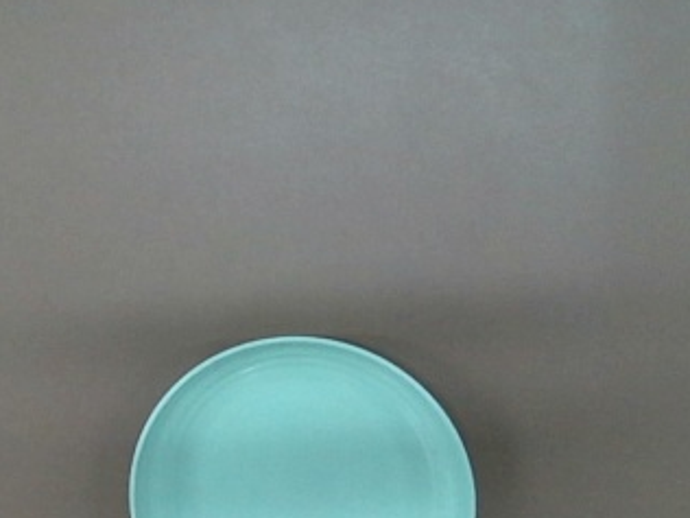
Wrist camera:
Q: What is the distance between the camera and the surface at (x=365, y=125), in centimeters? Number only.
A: 47.6
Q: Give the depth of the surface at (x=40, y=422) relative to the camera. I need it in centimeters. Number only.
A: 49.3
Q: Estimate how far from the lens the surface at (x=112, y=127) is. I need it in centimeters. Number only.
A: 47.7
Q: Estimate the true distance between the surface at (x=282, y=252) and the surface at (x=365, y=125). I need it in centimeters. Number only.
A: 8.3
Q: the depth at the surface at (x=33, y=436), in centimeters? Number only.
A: 49.4
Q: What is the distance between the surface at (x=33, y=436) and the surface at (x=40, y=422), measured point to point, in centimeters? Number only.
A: 1.0
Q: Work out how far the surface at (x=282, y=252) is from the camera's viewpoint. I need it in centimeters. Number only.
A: 48.3
